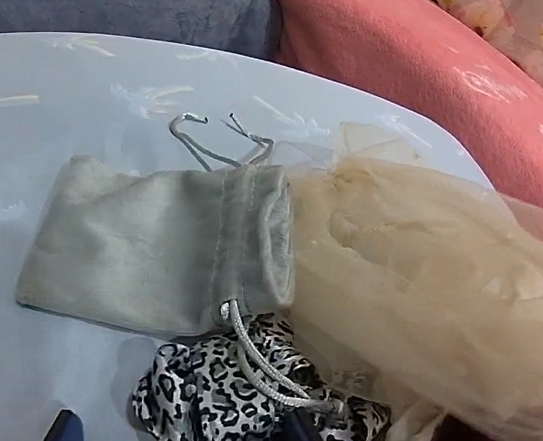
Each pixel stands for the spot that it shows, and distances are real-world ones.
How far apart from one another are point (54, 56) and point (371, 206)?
0.700 feet

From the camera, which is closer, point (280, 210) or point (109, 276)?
point (109, 276)

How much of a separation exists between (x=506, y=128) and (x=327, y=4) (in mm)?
276

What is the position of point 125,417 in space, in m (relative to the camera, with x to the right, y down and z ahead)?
(-0.042, 0.057, 0.109)

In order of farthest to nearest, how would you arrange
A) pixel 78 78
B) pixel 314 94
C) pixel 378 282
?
1. pixel 314 94
2. pixel 78 78
3. pixel 378 282

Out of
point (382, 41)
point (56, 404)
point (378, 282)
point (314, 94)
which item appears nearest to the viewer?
point (56, 404)

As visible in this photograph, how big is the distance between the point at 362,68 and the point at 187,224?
1.412 ft

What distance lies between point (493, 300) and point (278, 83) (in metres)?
0.230

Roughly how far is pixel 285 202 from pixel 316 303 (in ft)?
0.147

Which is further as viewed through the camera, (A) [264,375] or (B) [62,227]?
(B) [62,227]

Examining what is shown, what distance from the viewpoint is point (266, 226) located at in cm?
14.3

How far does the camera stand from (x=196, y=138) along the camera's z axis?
213mm

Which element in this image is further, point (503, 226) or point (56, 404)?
point (503, 226)

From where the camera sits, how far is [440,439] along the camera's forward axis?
10.3cm

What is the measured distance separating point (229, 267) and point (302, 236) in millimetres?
30

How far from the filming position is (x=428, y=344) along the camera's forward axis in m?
0.107

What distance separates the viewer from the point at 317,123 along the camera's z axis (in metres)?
0.277

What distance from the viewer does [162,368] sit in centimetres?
10.7

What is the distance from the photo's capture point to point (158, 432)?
0.100m

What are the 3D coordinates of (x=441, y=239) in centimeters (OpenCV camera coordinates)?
(5.7, 0.4, 13.4)

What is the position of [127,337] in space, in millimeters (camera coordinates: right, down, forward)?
(-46, 37, 127)

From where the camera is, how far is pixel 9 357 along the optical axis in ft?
0.347

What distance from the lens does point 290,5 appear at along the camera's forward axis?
56.8cm
